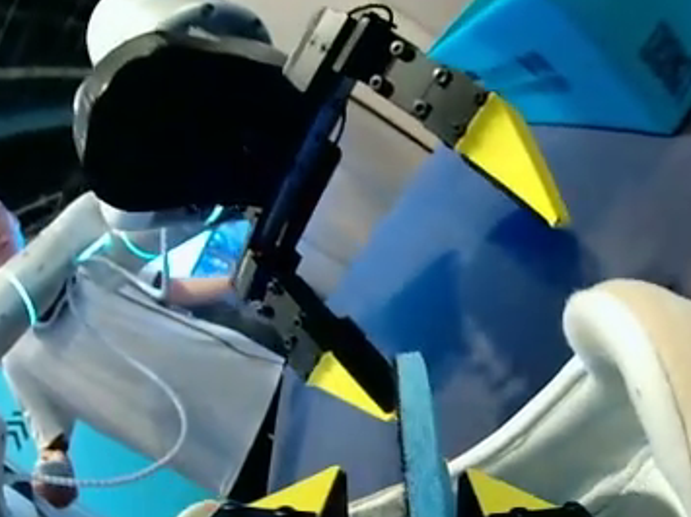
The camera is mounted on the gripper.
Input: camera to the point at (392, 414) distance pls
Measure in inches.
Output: The depth is 5.5 inches.
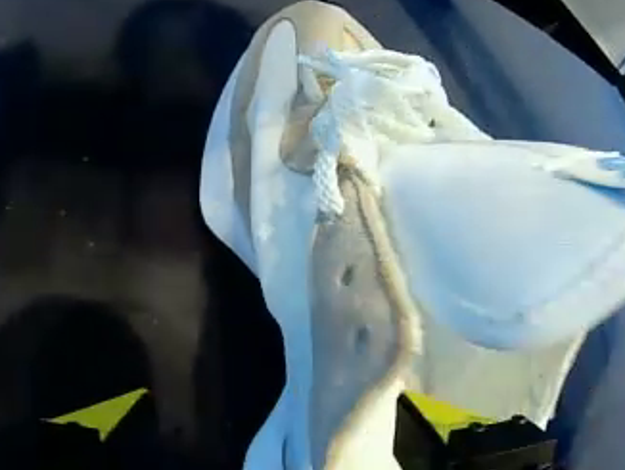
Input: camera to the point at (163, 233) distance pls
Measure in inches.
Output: The depth is 6.7 inches.
